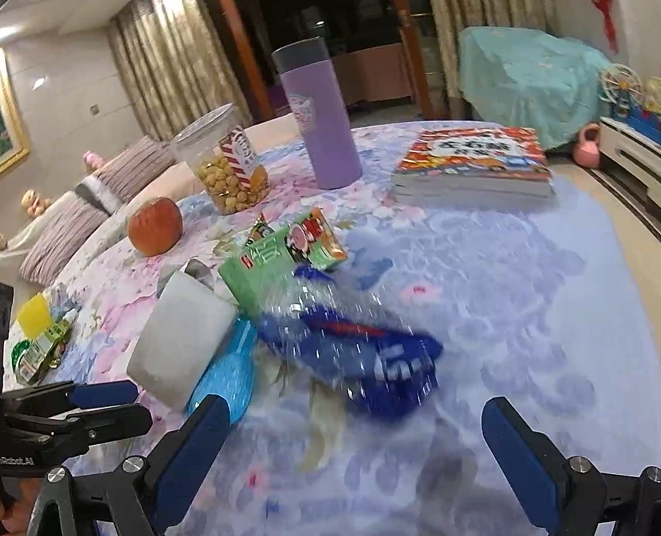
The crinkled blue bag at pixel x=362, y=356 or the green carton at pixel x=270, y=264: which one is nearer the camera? crinkled blue bag
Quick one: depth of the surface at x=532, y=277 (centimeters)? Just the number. 18
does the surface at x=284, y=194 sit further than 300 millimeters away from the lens yes
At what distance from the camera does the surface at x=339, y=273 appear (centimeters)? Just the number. 25
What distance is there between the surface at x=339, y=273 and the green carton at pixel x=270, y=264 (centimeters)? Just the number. 7
